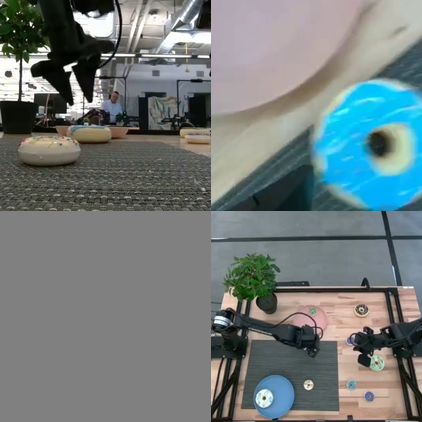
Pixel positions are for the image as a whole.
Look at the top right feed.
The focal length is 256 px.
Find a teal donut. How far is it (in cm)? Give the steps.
Position in the image: (379, 146)
Endpoints: (345, 199), (413, 89)
Span in the image = √((413 − 345)² + (199 − 89)²) = 129 px
True span ≈ 7.8 cm
Depth = focal length × true span ÷ span in the image = 256 × 7.8 ÷ 129 = 15.5 cm
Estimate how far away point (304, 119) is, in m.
0.180
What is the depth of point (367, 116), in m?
0.152
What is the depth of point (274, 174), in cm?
17.9
